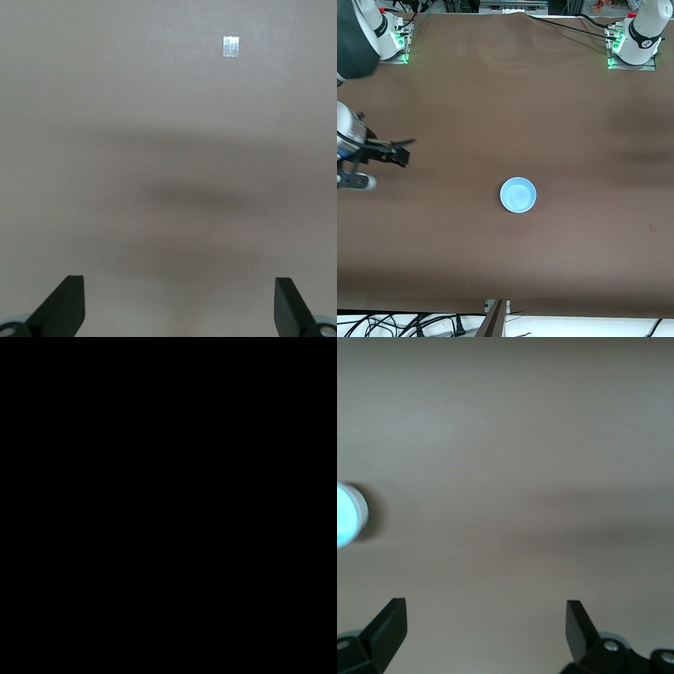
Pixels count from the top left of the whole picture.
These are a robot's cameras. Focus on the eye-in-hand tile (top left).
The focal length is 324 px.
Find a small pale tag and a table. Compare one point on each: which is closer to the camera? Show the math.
Small pale tag: pixel (232, 46), depth ≈ 50.1 cm
Table: pixel (178, 291), depth ≈ 61.7 cm
Compare the depths: 50.1 < 61.7
Closer: small pale tag
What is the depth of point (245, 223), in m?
0.579
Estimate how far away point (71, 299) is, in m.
0.136
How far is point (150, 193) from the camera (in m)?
0.573
